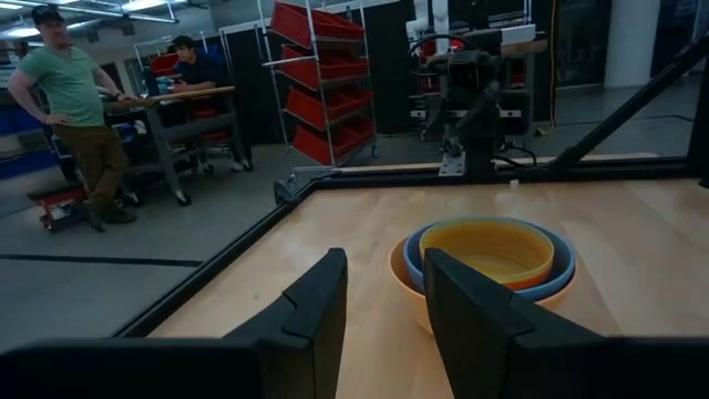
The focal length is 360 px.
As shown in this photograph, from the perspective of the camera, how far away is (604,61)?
4.87m

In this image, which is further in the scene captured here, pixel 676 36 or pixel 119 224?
pixel 676 36

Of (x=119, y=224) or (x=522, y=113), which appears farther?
(x=119, y=224)

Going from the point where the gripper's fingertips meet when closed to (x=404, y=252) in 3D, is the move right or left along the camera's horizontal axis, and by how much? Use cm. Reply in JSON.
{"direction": "right", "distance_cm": 3.8}

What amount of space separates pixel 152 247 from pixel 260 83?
2870 millimetres

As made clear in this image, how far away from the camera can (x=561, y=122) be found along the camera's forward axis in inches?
159.90

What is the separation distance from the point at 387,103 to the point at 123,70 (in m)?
3.60

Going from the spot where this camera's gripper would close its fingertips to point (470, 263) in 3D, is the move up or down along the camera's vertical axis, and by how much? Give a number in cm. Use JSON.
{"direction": "down", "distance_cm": 4.6}

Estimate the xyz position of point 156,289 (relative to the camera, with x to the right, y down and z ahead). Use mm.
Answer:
(-1134, 490, 2015)

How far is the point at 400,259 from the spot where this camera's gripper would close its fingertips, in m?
0.26

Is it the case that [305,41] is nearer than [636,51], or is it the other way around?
[305,41]

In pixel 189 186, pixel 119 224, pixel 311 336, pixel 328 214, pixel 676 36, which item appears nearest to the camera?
pixel 311 336

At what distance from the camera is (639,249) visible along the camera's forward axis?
445 millimetres

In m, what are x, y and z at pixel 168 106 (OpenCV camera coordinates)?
(-1.871, -0.956, 3.541)

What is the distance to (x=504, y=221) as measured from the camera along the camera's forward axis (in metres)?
0.39

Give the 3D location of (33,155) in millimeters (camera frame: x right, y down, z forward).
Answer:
(-4139, -607, 4539)

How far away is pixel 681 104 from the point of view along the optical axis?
4172mm

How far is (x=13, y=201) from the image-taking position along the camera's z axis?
4.00 m

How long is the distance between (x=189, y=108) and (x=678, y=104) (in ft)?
18.28

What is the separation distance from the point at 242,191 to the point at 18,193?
112.51 inches

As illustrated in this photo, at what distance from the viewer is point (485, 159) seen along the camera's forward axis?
2.370 feet

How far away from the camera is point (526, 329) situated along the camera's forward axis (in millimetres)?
61

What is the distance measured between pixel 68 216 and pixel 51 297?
151.3 cm

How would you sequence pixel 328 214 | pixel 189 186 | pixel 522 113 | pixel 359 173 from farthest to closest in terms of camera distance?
pixel 189 186 > pixel 359 173 > pixel 328 214 > pixel 522 113

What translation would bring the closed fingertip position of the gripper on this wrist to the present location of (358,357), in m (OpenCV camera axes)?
(-0.009, 0.126, 0.227)

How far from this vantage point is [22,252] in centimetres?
280.4

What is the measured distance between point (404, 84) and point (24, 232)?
4.05m
